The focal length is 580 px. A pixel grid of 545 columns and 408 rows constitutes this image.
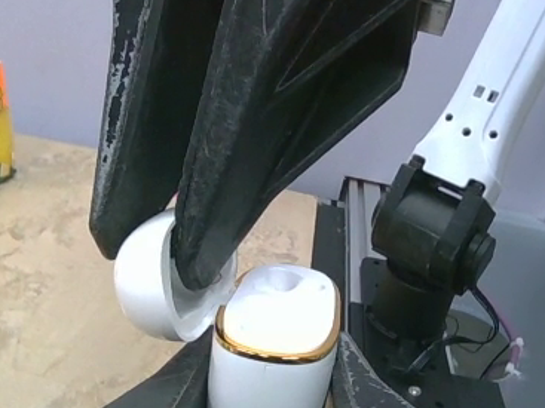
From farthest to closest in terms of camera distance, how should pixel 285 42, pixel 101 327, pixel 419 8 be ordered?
pixel 101 327
pixel 419 8
pixel 285 42

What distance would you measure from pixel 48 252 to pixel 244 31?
1.535 feet

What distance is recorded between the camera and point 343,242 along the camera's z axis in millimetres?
634

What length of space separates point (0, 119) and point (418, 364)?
457 millimetres

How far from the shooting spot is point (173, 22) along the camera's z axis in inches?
4.22

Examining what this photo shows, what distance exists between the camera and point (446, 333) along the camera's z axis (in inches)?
18.97

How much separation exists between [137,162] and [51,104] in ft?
2.266

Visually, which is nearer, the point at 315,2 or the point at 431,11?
the point at 315,2

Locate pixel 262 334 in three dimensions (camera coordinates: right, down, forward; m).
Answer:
(-0.002, 0.025, 0.109)

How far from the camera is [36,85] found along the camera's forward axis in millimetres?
737

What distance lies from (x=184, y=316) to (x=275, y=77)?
0.157 ft

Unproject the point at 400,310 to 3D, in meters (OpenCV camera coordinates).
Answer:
(0.103, 0.086, 0.456)

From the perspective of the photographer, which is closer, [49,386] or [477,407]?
[49,386]

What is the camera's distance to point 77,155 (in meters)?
0.695

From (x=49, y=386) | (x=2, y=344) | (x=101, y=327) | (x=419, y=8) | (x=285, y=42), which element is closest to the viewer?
(x=285, y=42)

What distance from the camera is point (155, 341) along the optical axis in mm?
443

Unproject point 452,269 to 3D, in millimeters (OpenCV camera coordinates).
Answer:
(127, 46, 399)

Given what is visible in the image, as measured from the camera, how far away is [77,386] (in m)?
0.392

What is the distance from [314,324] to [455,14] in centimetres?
61.6

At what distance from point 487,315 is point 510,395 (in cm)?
10.5

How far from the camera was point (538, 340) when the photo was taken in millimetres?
513

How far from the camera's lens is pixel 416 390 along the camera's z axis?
0.424 meters

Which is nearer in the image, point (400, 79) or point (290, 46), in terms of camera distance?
point (290, 46)
